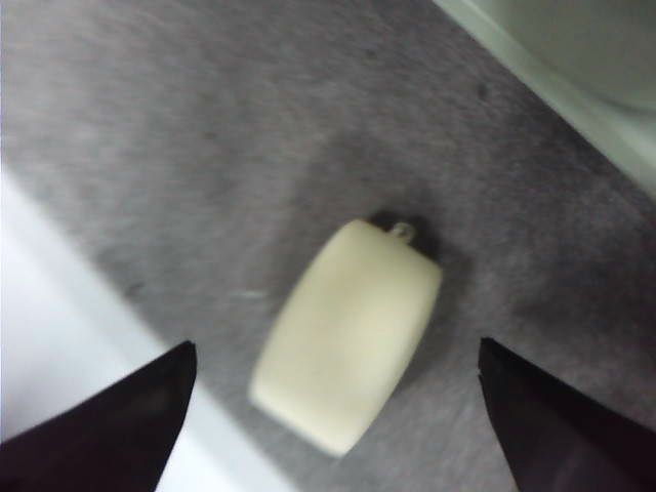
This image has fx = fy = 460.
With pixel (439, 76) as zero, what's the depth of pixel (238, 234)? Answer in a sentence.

My estimate is 0.027 meters.

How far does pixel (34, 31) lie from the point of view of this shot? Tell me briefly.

About 0.180 meters.

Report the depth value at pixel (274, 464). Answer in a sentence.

It's about 0.173 meters away.

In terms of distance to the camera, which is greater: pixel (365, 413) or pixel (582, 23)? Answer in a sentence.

Pixel (365, 413) is more distant.

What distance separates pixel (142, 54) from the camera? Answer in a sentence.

Its depth is about 0.167 meters.

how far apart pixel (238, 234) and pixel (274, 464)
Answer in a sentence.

My estimate is 0.087 meters.

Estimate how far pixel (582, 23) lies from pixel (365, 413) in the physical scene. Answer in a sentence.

It's about 0.092 meters.

